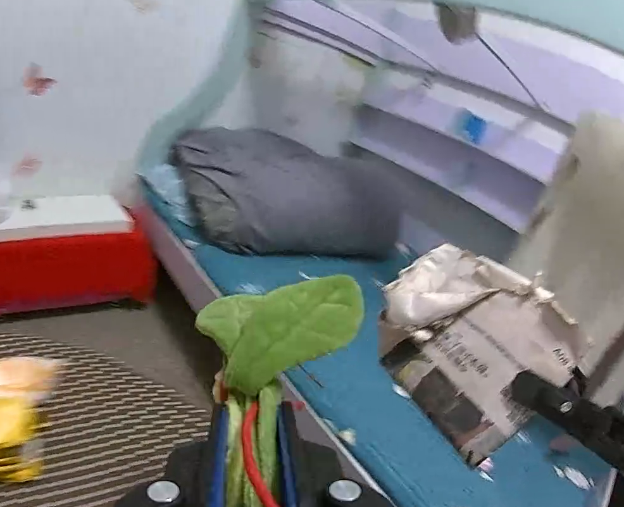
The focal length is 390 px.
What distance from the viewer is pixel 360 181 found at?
5.126 ft

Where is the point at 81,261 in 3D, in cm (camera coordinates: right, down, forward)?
(-81.1, 0.6, 121.3)

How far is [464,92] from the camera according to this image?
172.9 cm

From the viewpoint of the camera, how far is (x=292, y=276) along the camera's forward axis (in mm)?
1250

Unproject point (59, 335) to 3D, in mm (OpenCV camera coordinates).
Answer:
(-919, 276, 1184)

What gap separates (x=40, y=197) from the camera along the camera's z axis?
4.275ft

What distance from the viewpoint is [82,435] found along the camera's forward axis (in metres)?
0.24

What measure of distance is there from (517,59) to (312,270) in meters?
1.33

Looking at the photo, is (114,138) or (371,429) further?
(114,138)

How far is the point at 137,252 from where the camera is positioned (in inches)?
53.25

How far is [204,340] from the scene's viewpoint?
1.46 meters

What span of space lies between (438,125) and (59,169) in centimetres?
173.2

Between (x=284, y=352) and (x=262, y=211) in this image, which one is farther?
(x=262, y=211)

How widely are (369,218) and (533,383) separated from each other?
138.6 centimetres

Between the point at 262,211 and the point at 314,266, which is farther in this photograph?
the point at 314,266

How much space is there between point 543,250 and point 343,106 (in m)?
1.53

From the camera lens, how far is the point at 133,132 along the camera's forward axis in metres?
1.47

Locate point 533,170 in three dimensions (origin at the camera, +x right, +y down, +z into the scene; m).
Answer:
(0.967, -0.390, 1.473)

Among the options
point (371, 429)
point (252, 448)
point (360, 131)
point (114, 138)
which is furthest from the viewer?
point (360, 131)

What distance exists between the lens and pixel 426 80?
185.5 cm

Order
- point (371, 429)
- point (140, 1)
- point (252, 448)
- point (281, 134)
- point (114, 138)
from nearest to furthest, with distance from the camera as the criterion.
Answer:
point (252, 448) < point (371, 429) < point (140, 1) < point (114, 138) < point (281, 134)

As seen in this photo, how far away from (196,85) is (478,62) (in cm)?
132.5

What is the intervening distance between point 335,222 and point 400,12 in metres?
1.45
